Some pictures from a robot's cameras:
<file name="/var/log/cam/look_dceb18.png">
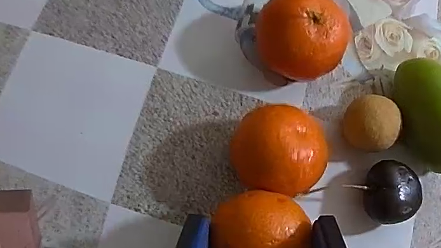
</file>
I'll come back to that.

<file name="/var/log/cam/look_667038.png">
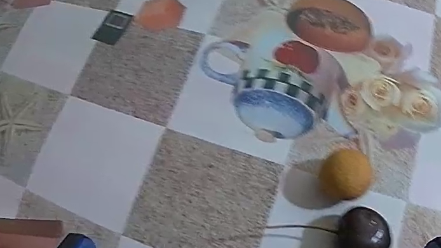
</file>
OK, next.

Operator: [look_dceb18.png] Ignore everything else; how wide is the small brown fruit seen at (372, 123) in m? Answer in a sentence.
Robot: Measured across, the small brown fruit seen at (372, 123) comes to 0.026 m.
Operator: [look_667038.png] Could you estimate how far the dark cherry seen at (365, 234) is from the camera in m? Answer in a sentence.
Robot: The dark cherry seen at (365, 234) lies at roughly 0.162 m from the camera.
